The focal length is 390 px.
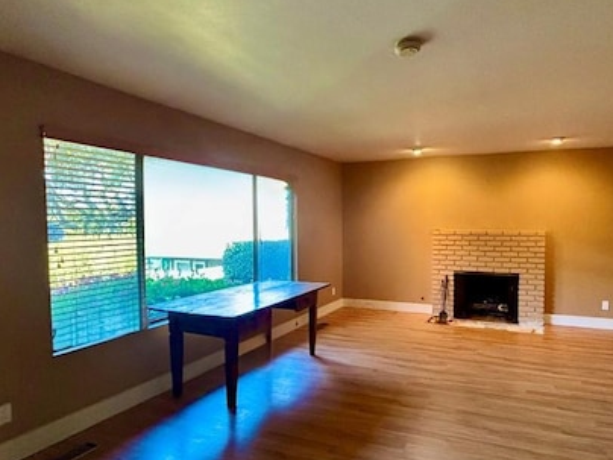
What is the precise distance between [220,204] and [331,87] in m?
1.99

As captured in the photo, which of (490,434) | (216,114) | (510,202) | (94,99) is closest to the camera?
(490,434)

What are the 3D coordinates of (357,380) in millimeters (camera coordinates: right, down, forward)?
(496, 1390, 3574)

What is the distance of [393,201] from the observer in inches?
247

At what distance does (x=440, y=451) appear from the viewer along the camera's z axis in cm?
239

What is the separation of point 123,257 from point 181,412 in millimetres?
1278

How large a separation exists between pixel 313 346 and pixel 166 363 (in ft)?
4.92

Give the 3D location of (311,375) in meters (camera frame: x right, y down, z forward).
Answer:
(0.08, 1.39, 3.75)

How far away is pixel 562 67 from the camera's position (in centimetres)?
232

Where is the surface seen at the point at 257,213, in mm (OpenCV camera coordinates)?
(-540, -194, 4838)

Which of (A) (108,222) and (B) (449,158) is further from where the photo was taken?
(B) (449,158)

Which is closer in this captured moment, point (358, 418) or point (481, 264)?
point (358, 418)

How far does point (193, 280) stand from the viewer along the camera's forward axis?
4110mm

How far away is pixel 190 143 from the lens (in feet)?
12.6

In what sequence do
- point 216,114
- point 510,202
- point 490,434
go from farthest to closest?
1. point 510,202
2. point 216,114
3. point 490,434

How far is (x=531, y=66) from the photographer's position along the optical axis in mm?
2330

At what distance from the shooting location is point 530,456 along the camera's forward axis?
7.37 feet

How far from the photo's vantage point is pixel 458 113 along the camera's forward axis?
345 cm

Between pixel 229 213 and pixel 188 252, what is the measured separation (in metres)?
0.72

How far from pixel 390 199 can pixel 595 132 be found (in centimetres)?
300

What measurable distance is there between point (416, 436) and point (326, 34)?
257cm

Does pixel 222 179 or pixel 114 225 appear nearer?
pixel 114 225

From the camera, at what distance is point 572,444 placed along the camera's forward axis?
233 centimetres
